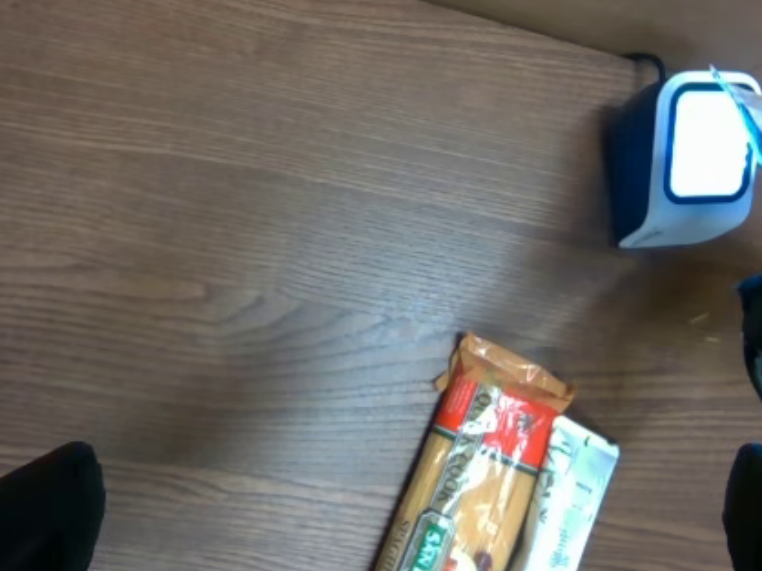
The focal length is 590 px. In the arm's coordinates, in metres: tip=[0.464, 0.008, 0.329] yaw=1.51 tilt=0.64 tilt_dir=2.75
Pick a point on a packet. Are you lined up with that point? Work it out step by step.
Packet: at (453, 531)
Spot straight below the gripper: (290, 383)
Error right in the image ≈ 0.110 m
Error up in the image ≈ -0.096 m
Image right, in the arm's axes = (cos(yaw), sin(yaw)) = (cos(1.51), sin(1.51)) = (0.061, 0.998)
Image up, in the arm's axes = (-sin(yaw), cos(yaw)) = (-0.998, 0.061)
Move = error right * image right + error up * image up = 0.110 * (0.061, 0.998) + (-0.096) * (-0.998, 0.061) = (0.103, 0.104) m
Target = tip + move = (0.464, 0.008) + (0.103, 0.104) = (0.567, 0.112) m
Distance to move = sqrt(0.103^2 + 0.104^2) = 0.146 m
Lined up (within 0.02 m)? 0.146 >= 0.02, so no
